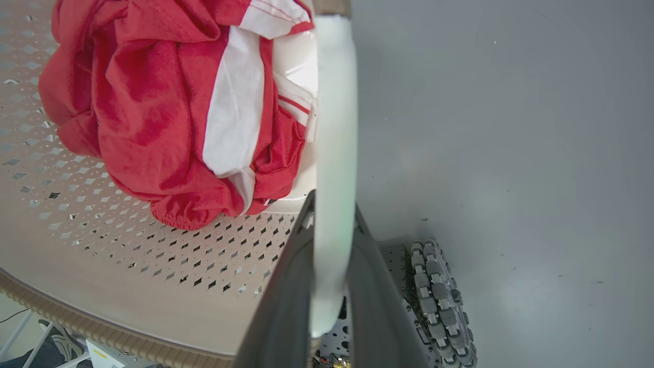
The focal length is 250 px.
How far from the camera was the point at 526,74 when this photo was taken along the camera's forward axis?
7.39 inches
